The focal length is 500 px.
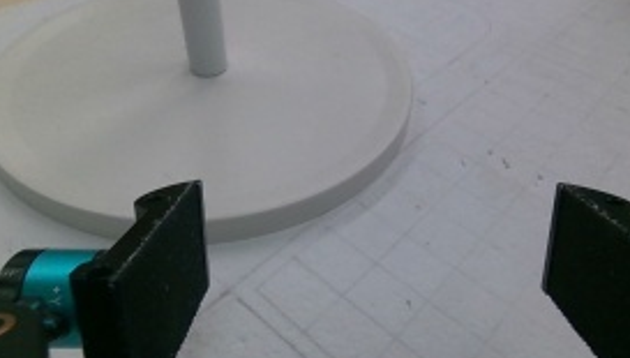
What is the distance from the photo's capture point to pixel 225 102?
243 mm

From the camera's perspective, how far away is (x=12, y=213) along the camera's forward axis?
0.201 meters

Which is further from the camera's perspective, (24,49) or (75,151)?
(24,49)

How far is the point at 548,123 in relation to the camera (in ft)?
0.852

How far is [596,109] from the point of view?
0.889ft

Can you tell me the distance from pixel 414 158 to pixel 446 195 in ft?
0.086

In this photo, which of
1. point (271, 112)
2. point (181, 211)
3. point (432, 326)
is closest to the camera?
point (181, 211)

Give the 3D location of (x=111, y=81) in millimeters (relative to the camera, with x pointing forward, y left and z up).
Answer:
(251, 100, 48)

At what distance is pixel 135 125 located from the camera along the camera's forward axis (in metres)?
0.227

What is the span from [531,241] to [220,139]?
13.9 cm

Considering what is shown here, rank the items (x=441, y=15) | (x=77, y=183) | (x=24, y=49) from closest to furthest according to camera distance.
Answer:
(x=77, y=183) → (x=24, y=49) → (x=441, y=15)

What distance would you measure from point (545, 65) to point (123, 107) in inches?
9.50

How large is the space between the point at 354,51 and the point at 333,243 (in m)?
0.129

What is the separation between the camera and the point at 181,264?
9.3cm

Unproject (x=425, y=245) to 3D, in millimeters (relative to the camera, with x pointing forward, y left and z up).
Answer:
(198, -44, -27)

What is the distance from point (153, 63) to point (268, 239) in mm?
127

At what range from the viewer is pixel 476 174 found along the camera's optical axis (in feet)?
0.751

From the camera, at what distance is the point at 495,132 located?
9.93 inches

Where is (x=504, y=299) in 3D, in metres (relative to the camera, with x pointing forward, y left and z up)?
(0.181, -0.070, -0.044)

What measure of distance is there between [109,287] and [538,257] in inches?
6.83

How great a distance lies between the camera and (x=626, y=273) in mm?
79

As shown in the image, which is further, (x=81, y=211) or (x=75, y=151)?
(x=75, y=151)

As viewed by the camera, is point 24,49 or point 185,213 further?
point 24,49
